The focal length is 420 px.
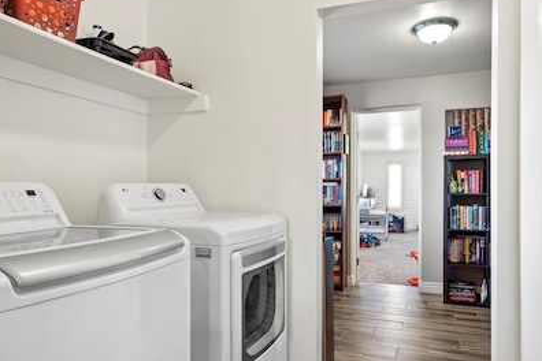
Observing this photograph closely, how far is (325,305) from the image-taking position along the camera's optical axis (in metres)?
2.29

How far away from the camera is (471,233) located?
13.2 ft

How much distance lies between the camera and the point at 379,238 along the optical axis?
29.7ft

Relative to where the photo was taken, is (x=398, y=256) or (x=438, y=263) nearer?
(x=438, y=263)

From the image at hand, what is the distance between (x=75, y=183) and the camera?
200 centimetres

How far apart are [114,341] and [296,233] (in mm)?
1268

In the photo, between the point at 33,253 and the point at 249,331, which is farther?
the point at 249,331

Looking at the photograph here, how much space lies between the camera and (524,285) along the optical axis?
1.70m

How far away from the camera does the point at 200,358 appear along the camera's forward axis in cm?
157

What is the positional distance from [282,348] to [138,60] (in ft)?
5.26

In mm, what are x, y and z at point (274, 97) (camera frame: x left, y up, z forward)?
(-18, 437, 2210)

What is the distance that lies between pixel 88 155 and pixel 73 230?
2.53 feet

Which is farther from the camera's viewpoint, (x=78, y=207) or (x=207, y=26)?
(x=207, y=26)

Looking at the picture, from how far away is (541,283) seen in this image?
4.76 ft

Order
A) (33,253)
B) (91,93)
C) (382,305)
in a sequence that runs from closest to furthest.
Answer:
(33,253)
(91,93)
(382,305)

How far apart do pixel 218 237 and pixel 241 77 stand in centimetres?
108

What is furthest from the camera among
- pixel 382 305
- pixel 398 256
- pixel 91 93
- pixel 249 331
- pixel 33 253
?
pixel 398 256

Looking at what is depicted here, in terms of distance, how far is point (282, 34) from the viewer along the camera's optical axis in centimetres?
220

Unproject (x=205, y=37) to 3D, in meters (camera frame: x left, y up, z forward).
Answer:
(0.37, 0.81, 2.39)

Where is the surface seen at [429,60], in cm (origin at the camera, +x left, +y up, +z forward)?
(-151, 114, 399)

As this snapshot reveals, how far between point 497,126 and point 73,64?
6.13 ft

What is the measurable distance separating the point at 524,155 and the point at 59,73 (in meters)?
2.04

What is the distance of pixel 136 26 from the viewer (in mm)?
2451
